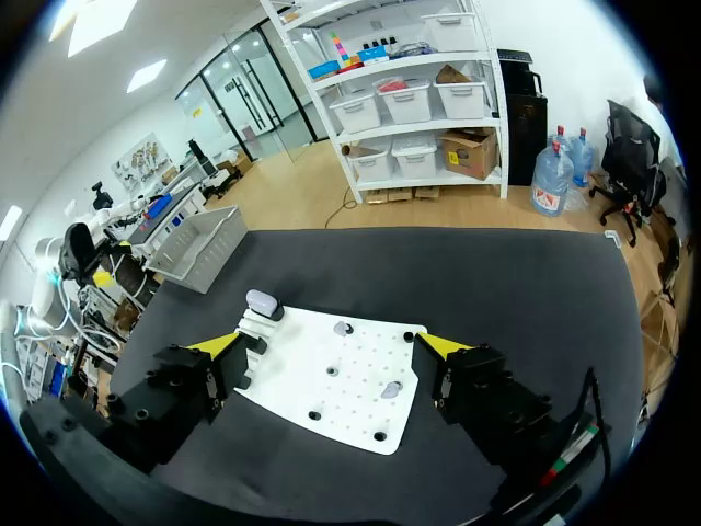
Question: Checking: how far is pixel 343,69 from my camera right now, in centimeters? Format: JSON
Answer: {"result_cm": 108.2}

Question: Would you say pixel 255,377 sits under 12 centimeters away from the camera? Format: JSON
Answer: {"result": false}

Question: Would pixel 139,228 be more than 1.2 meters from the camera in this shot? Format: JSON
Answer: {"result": true}

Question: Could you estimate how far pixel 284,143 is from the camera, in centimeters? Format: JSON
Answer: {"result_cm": 340.5}

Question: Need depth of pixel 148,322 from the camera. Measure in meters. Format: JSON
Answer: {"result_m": 0.499}

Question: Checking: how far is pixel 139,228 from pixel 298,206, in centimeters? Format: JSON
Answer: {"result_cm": 159.0}

